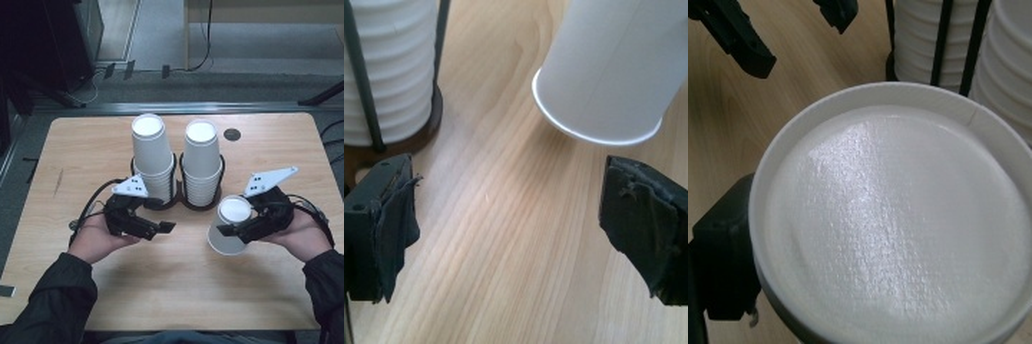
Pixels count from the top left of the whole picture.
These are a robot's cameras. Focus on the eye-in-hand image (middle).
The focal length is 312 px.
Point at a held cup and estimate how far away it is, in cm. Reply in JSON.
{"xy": [618, 65], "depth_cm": 16.6}
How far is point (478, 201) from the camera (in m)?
0.213
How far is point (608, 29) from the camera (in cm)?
15.9
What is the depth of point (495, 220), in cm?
20.8
